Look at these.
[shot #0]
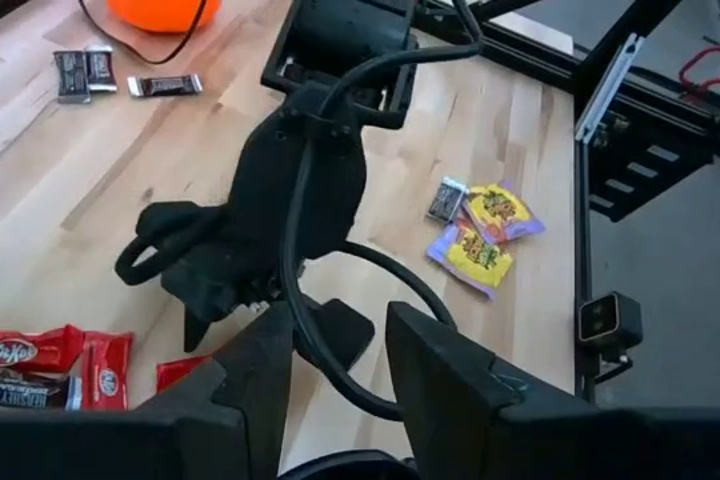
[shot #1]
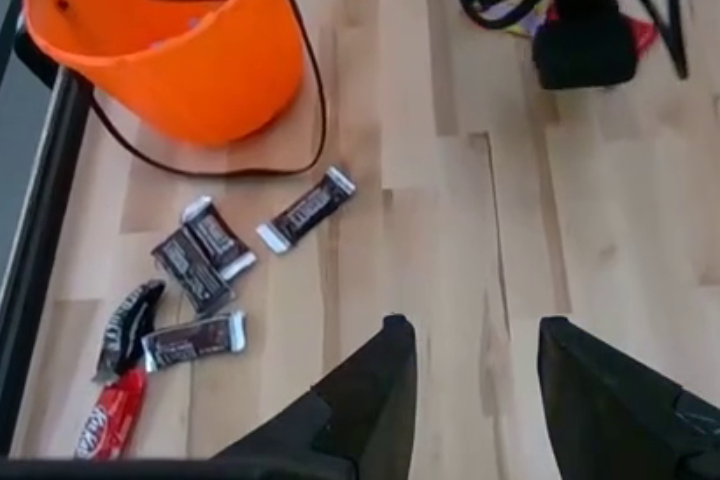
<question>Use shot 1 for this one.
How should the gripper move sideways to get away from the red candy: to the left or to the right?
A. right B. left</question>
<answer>A</answer>
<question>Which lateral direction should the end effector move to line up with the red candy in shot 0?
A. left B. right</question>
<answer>A</answer>
